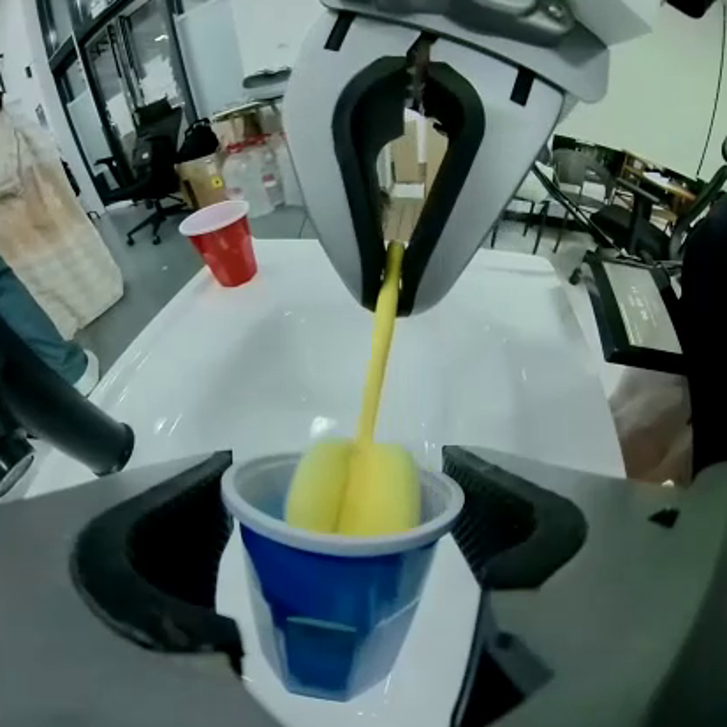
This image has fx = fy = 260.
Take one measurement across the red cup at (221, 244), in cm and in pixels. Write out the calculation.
Actual span ≈ 5.9 cm
Edge pixels: (195, 249), (251, 240)
Span in pixels = sqrt((251 - 195)^2 + (249 - 240)^2) = 57 px
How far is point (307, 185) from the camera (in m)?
0.093
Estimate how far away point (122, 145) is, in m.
2.494
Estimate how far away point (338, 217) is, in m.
0.094
